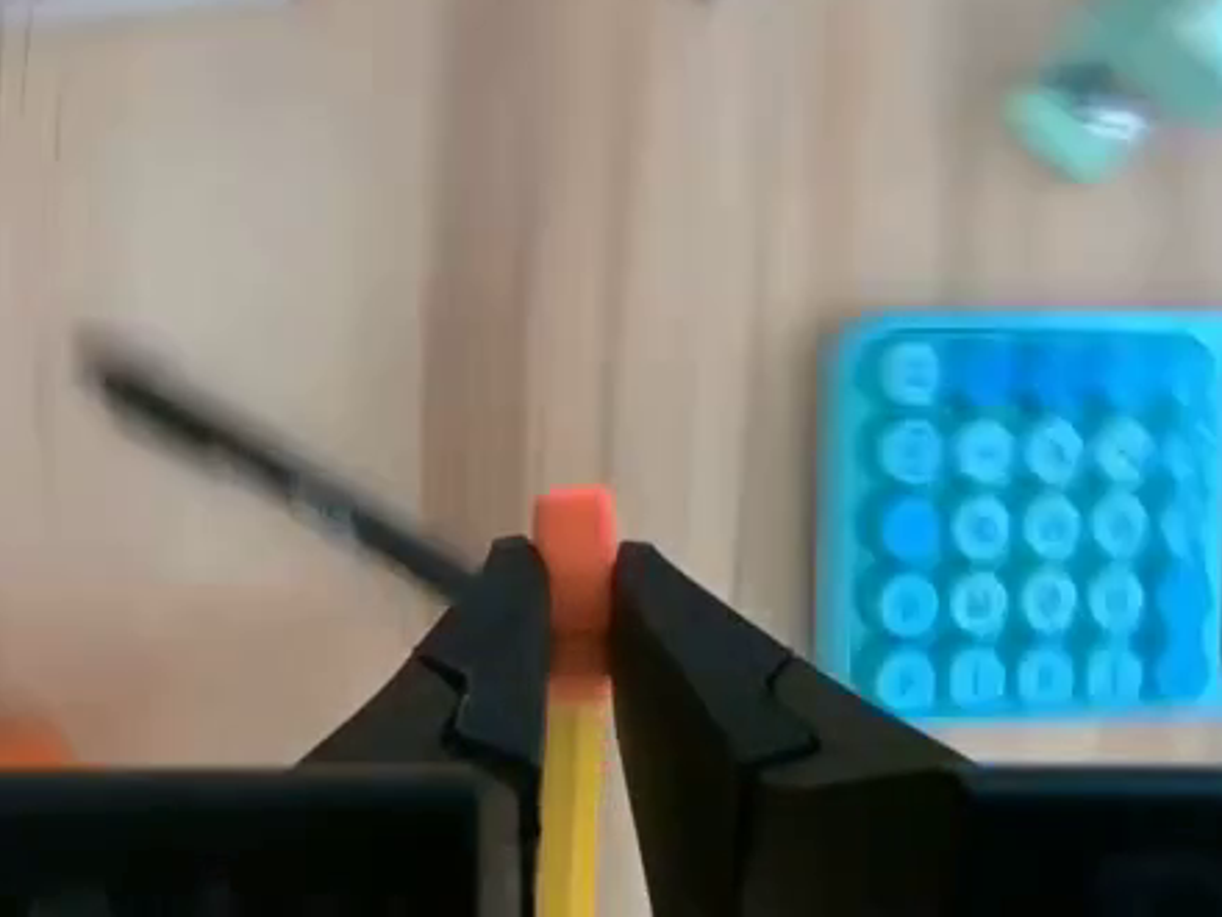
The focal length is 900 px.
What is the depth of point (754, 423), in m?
0.248
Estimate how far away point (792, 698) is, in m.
0.067
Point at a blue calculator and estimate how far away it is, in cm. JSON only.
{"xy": [1106, 473], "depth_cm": 23.3}
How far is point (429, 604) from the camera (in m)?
0.241
